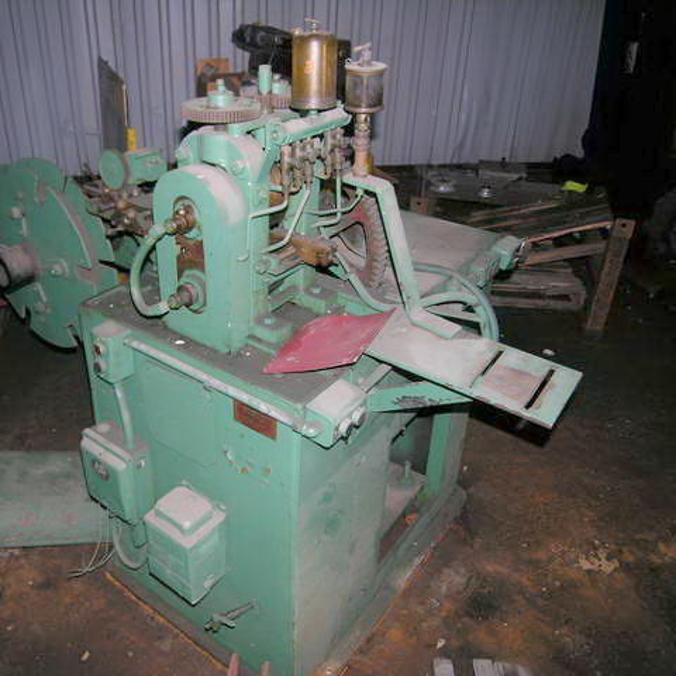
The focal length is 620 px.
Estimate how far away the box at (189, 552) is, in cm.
142.8
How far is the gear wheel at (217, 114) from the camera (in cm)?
122.0
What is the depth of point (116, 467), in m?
1.50
